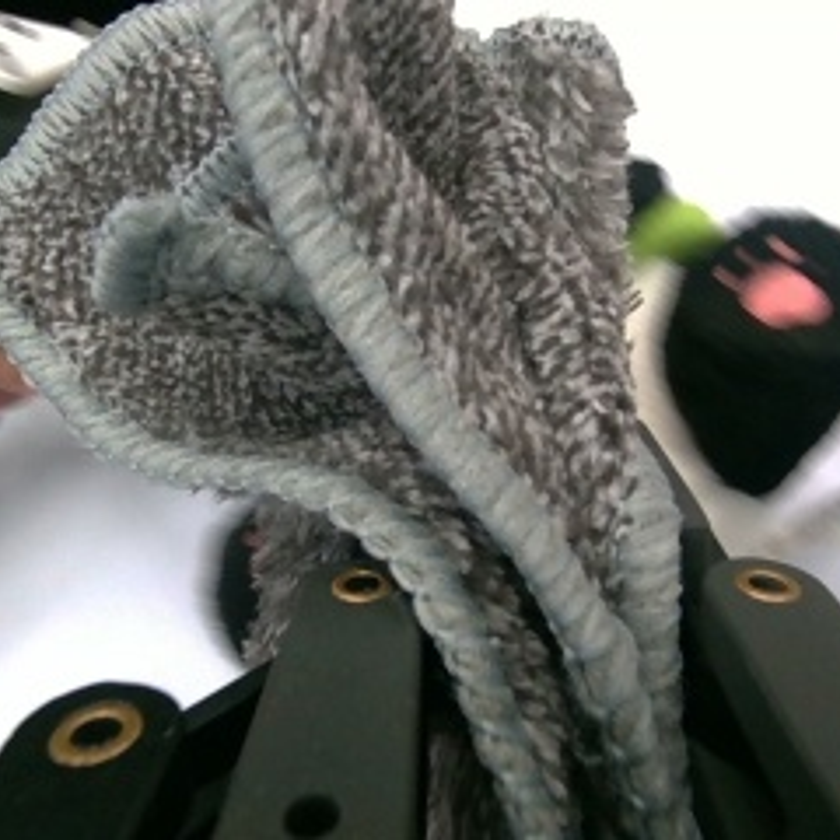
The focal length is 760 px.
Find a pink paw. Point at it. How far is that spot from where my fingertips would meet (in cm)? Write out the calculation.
Where the fingertips would meet: pixel (517, 463), depth ≈ 11.2 cm
Pink paw: pixel (785, 295), depth ≈ 16.3 cm
Forward = object depth - fingertip depth = 16.3 - 11.2 = 5.1 cm
Right of the fingertips ≈ 6.2 cm
Down from the fingertips ≈ -3.3 cm
Straight-line distance = sqrt(forward^2 + right^2 + down^2) = sqrt(5.1^2 + 6.2^2 + (-3.3)^2) = 8.7 cm
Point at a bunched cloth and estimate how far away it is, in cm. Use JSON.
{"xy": [418, 316], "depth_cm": 7.5}
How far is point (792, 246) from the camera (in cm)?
16.5
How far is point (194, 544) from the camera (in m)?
0.311
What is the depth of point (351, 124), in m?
0.074
